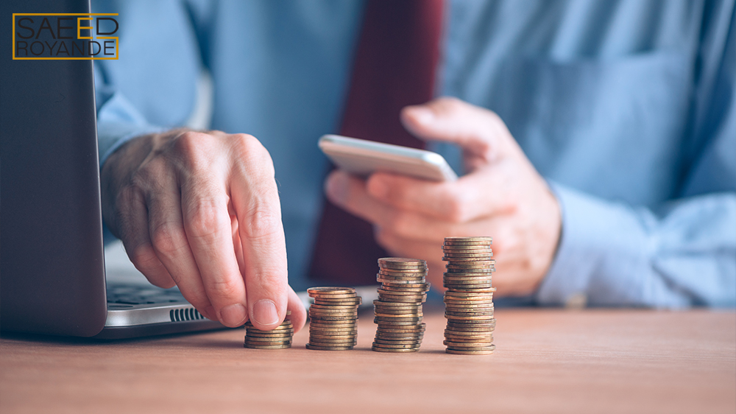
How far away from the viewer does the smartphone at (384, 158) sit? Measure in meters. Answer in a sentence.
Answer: Looking through the camera, the smartphone at (384, 158) is about 0.417 m away.
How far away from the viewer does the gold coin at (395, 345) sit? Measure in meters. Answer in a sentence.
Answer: Looking through the camera, the gold coin at (395, 345) is about 0.333 m away.
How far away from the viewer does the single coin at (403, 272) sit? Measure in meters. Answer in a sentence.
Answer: Looking through the camera, the single coin at (403, 272) is about 0.337 m away.
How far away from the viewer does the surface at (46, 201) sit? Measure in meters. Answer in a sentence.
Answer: Looking through the camera, the surface at (46, 201) is about 0.315 m away.
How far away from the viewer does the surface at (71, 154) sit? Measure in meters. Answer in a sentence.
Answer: Looking through the camera, the surface at (71, 154) is about 0.308 m away.
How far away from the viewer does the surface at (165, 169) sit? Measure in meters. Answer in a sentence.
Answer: Looking through the camera, the surface at (165, 169) is about 0.342 m away.
